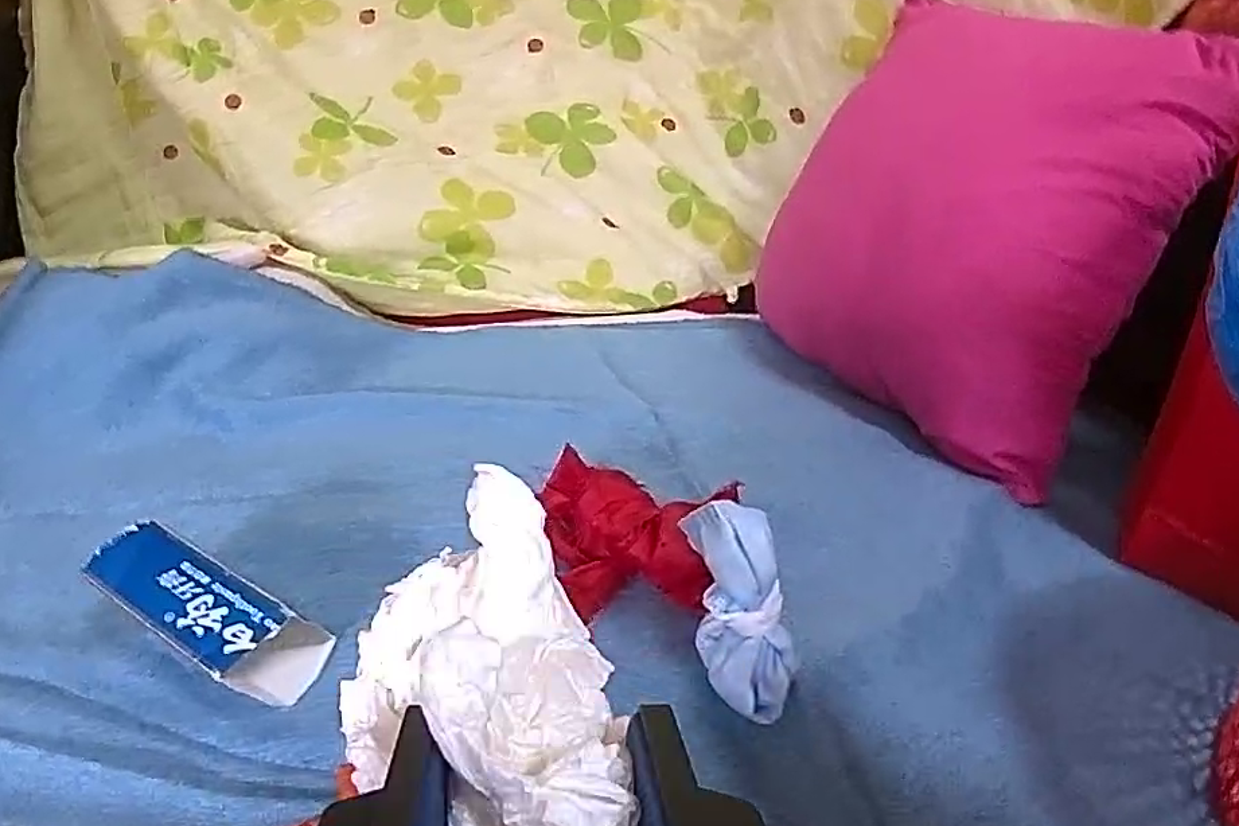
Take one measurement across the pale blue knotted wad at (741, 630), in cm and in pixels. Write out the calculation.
True span ≈ 8.1 cm
Edge pixels: (720, 500), (757, 722)
Apparent span = √((757 - 720)² + (722 - 500)²) = 225 px
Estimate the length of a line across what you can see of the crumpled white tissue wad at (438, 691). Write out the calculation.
True span ≈ 4.3 cm
Edge pixels: (339, 706), (611, 665)
Apparent span = √((611 - 339)² + (706 - 665)²) = 275 px
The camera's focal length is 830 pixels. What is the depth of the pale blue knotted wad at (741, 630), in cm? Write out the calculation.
Distance = focal length × true span / apparent span = 830 × 8.1 / 225 = 29.9 cm
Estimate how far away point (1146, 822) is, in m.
0.24
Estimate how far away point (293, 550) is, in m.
0.40
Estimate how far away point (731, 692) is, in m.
0.29
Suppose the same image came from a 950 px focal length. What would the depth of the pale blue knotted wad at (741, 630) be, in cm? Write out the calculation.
Distance = focal length × true span / apparent span = 950 × 8.1 / 225 = 34.2 cm
